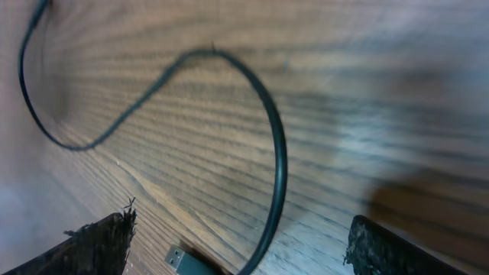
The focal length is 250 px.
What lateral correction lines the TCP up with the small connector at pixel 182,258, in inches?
Left by 1.5 in
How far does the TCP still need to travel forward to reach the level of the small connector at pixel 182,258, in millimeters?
Around 40 mm
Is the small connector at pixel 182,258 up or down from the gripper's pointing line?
Down
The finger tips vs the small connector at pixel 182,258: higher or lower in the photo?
Higher
